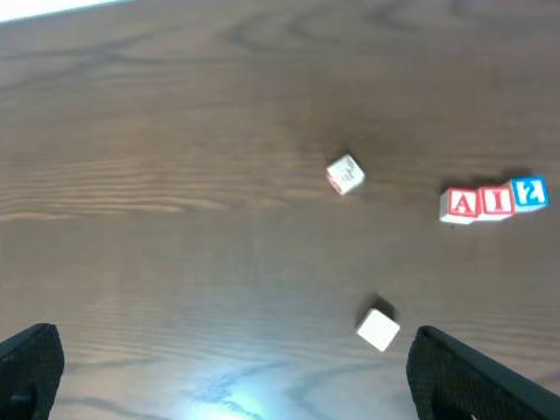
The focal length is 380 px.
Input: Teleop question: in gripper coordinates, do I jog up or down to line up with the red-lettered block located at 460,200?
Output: down
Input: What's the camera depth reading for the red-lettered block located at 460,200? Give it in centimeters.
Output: 40 centimetres
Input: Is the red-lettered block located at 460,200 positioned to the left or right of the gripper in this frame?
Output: right
